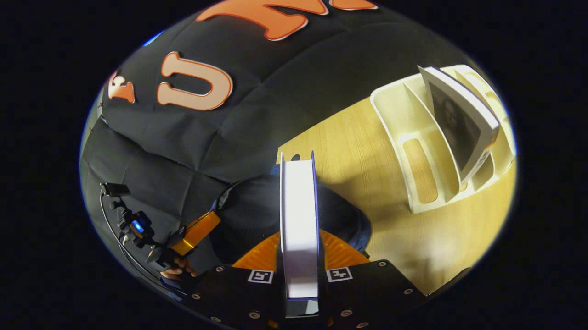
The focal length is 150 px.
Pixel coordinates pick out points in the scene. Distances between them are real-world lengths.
What's the straight distance from the spot at <251, 68> over to the spot at <201, 178>? Tell me briefly.
Answer:
roughly 24.3 inches
camera to the spot at <251, 68> distance pls
Tell me briefly.
Answer:
12.5 inches or so.
What's the depth to the spot at <183, 165>? Tell me briefly.
Answer:
Roughly 24.5 inches.
Give me the depth of the spot at <400, 134>. Tell me briefly.
Answer:
The spot at <400, 134> sits about 12.3 inches away.
